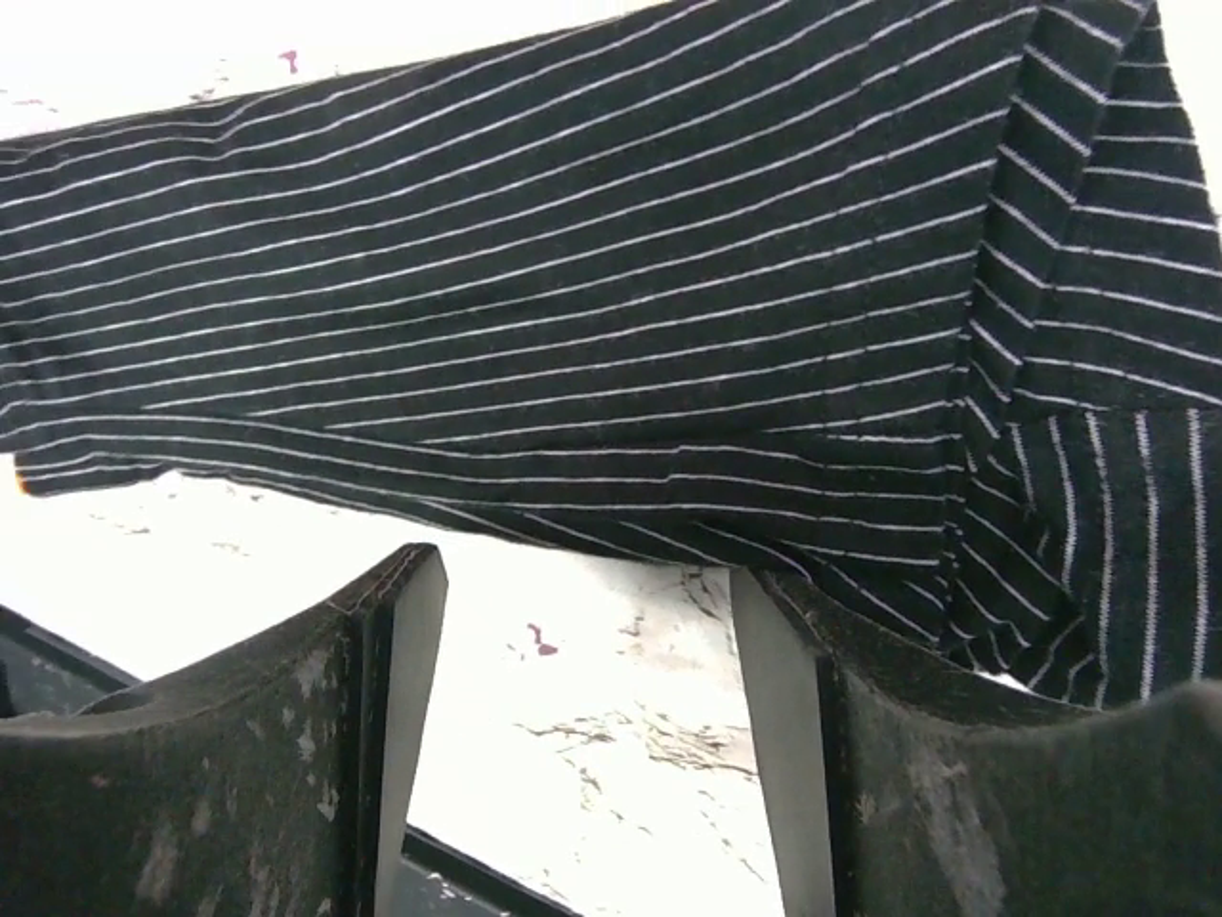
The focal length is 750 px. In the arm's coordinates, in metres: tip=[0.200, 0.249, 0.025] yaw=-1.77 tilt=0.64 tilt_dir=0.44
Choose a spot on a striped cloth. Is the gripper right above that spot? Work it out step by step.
Striped cloth: at (829, 291)
Where the gripper would land: (589, 560)
Error right in the picture ≈ 0.042 m
Error up in the picture ≈ 0.054 m
Picture right, in the arm's axes = (cos(yaw), sin(yaw)) = (cos(-1.77), sin(-1.77)) = (-0.198, -0.980)
Picture up, in the arm's axes = (-sin(yaw), cos(yaw)) = (0.980, -0.198)
Move = error right × picture right + error up × picture up = 0.042 × (-0.198, -0.980) + 0.054 × (0.980, -0.198) = (0.045, -0.052) m
Target = tip + move = (0.200, 0.249) + (0.045, -0.052) = (0.245, 0.197) m
Distance to move = √(0.045² + (-0.052)²) = 0.069 m
Lined up (within 0.02 m)? 0.069 ≥ 0.02, so no
